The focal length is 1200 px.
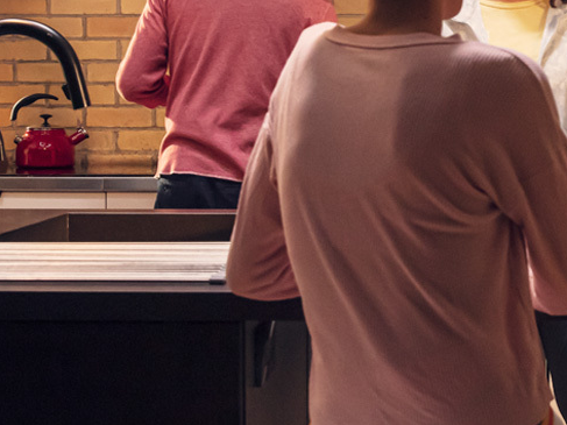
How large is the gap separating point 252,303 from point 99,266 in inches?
10.3

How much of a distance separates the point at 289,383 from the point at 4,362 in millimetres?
433

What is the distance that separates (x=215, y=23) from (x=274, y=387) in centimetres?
101

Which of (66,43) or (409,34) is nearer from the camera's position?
(409,34)

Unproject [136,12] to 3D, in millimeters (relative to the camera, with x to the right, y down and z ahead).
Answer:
(-474, -667, 4114)

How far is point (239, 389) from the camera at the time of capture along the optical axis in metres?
1.50

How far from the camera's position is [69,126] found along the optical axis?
4.22m

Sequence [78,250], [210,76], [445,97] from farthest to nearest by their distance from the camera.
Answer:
1. [210,76]
2. [78,250]
3. [445,97]

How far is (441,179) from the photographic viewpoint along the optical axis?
113cm

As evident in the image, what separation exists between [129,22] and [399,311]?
3.11 meters

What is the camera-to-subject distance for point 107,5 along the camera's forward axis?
413cm

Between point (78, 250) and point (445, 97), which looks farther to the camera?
point (78, 250)

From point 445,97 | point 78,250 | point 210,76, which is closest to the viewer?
point 445,97

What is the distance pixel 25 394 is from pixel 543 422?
640 mm

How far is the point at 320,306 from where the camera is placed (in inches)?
47.6

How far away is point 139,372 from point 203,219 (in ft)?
2.04

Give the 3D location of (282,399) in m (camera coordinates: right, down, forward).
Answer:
(0.00, 0.27, 1.75)

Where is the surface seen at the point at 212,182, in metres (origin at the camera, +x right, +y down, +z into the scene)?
(-0.14, -0.06, 2.54)

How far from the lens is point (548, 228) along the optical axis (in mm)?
1151

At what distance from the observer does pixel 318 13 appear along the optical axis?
2538 millimetres

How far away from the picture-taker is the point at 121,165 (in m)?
4.08

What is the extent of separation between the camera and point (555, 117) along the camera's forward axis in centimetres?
118
